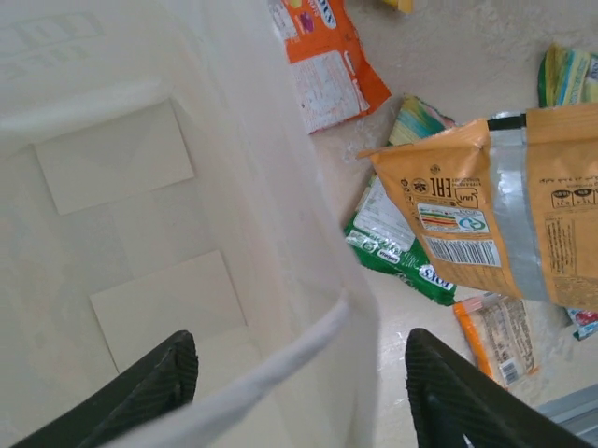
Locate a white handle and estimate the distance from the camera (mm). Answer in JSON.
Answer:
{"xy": [281, 374], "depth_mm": 328}

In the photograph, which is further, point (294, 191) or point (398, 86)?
point (398, 86)

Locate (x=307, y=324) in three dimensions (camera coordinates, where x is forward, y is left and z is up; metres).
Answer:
(0.334, -0.012, -0.094)

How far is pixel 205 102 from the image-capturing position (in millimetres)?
311

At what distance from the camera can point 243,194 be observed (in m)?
0.32

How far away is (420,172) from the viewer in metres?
0.20

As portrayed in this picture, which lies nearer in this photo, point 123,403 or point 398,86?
point 123,403

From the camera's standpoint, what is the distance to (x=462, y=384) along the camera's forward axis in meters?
0.07

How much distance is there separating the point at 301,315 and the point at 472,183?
19.8 cm

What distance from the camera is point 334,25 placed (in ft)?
1.05

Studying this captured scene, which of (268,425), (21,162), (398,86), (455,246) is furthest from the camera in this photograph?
(398,86)

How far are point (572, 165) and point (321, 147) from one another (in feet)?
0.68

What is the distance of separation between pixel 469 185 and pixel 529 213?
1.23 inches

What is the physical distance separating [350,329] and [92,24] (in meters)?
0.34

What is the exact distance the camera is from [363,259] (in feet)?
1.08

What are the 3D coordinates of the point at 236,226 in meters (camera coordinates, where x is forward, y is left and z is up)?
(0.318, 0.051, -0.004)

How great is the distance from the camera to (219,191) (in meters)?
0.31

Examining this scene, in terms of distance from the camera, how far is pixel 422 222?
0.750 ft
